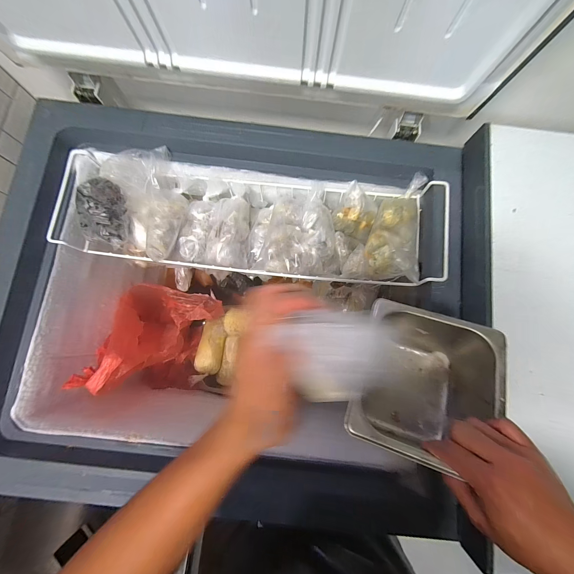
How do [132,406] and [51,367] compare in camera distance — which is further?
[132,406]

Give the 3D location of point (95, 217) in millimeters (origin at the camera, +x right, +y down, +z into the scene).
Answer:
(-360, -131, 491)

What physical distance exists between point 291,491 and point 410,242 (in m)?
0.492

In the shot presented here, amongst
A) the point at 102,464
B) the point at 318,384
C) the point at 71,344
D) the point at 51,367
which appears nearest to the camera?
the point at 318,384

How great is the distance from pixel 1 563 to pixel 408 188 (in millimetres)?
1250

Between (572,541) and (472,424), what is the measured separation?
3.52 inches

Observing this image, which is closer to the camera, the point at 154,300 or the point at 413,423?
the point at 413,423

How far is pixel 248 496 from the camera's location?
0.408 m

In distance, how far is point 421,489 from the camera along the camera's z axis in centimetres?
40.3

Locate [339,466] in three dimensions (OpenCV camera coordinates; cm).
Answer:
(9.3, 31.3, 44.4)

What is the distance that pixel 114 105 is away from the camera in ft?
1.704

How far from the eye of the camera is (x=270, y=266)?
1.723ft

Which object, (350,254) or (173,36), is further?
(350,254)

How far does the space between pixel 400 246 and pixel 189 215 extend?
447 millimetres

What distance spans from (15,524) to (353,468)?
84.0 cm

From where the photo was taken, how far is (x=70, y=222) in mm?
517

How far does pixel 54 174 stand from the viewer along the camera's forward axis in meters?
0.501

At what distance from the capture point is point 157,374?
79.4cm

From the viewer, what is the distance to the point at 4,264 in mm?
448

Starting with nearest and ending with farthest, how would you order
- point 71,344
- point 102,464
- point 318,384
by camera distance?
point 318,384, point 102,464, point 71,344

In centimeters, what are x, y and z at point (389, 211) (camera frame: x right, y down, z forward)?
(19.8, -14.5, 49.0)

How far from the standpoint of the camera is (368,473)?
43.6 centimetres

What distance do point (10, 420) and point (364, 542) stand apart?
615 mm
